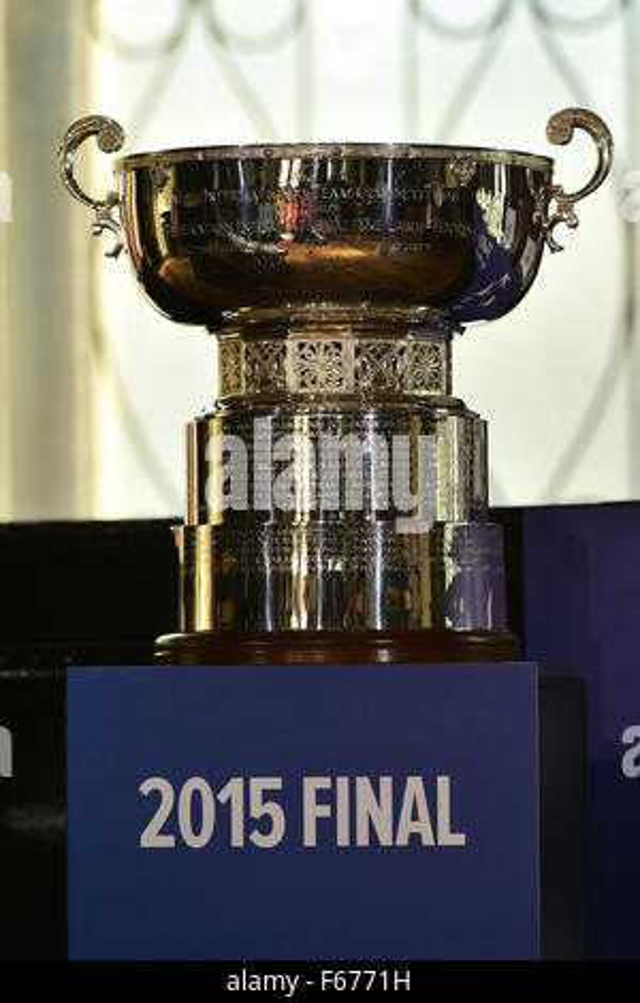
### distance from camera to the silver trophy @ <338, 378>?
around 3.41 m

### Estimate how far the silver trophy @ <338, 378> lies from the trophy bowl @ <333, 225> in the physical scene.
around 0.17 m

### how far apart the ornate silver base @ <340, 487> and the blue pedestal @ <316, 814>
around 0.44 m

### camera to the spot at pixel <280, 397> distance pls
around 3.41 m

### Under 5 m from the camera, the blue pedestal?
yes

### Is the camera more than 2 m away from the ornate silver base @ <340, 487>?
yes

